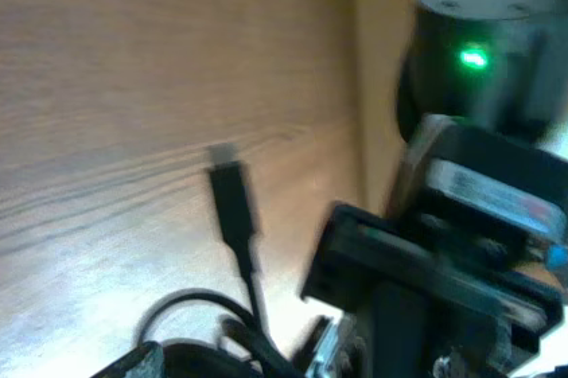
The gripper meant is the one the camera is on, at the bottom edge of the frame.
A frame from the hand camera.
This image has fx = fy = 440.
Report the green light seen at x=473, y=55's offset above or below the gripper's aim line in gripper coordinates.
Go 5.2 cm up.
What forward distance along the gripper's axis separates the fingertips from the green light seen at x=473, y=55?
About 11.2 cm, forward only.
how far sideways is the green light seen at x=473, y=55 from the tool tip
Best guess: 6.4 cm to the right.
